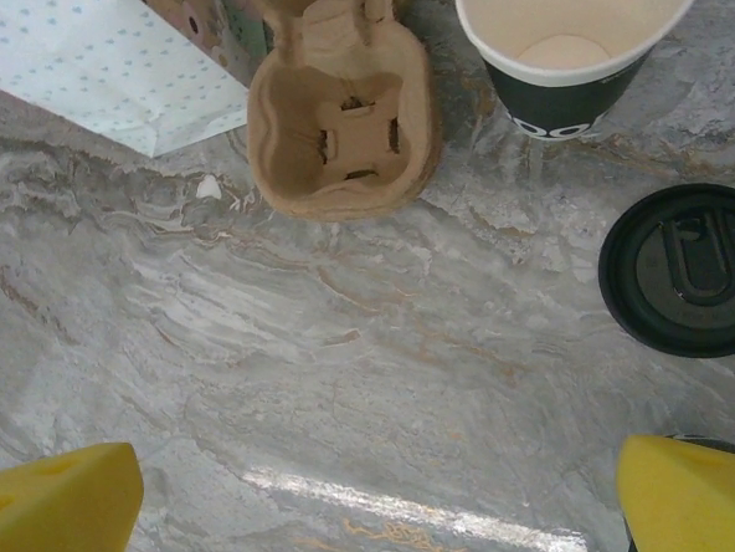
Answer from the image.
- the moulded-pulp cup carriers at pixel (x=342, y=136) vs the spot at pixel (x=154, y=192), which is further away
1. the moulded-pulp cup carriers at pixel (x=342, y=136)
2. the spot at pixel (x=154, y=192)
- 2.
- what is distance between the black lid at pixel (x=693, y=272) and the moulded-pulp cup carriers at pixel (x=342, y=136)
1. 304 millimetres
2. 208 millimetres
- 2.
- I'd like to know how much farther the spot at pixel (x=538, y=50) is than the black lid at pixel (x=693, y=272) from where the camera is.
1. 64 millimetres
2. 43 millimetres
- 2.
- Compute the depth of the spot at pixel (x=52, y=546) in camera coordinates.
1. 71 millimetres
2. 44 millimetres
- 1.
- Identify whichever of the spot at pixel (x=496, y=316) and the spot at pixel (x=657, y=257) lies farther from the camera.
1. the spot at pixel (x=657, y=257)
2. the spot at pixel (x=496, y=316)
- 2.
